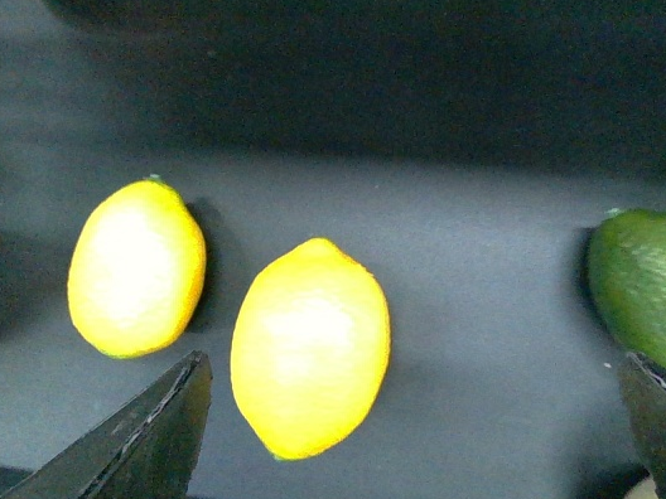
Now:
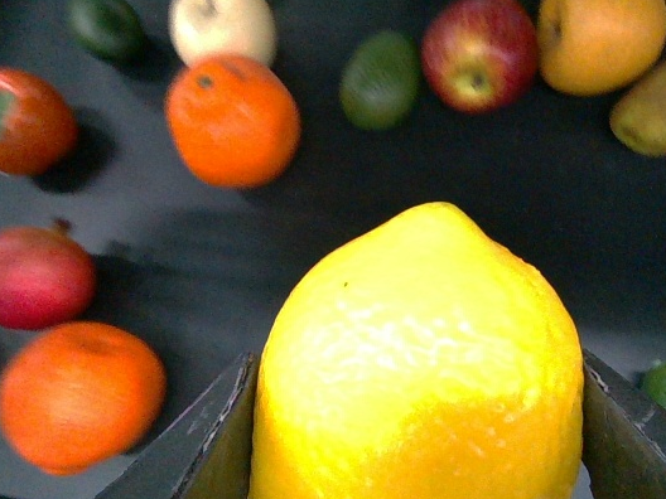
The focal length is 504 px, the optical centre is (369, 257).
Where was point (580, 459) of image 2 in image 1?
on the gripper
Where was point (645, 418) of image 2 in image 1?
on the gripper
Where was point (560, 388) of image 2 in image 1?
moved
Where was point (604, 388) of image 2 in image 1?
on the gripper
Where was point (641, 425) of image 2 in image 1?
on the gripper
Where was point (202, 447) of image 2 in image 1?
on the gripper
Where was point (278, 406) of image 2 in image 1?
moved
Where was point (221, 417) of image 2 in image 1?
on the gripper
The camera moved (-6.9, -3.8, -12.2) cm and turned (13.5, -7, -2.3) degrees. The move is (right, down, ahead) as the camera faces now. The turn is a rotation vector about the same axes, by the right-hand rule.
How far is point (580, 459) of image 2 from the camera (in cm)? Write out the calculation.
Match in image 1: it moves with the camera, so can't triangulate
Estimated depth: about 9.1 cm
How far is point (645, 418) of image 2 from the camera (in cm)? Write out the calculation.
Match in image 1: it moves with the camera, so can't triangulate
Estimated depth: about 7.6 cm
